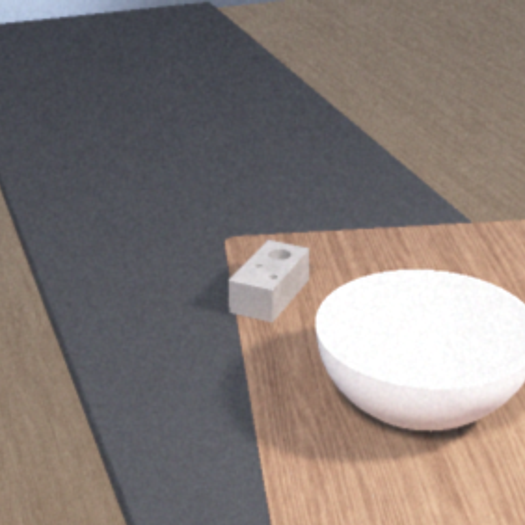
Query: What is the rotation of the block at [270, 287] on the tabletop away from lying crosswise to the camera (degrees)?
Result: 65 degrees
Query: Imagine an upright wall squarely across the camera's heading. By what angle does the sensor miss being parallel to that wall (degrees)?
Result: 28 degrees
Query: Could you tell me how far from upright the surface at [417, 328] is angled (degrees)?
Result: 39 degrees
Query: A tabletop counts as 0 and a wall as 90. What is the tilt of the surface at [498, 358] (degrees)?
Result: 51 degrees
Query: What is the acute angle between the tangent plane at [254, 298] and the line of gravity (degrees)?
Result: 0 degrees
